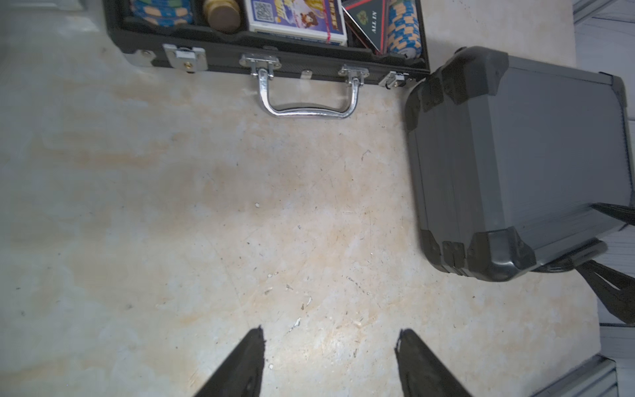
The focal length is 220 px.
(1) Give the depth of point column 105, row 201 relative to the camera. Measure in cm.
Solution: 16.7 cm
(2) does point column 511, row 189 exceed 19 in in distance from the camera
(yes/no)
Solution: No
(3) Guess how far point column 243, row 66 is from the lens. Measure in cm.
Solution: 19.9 cm
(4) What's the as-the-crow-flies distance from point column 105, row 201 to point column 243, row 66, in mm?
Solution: 150 mm
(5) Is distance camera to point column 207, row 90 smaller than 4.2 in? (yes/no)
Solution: No
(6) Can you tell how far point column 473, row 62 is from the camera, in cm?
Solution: 19.6 cm
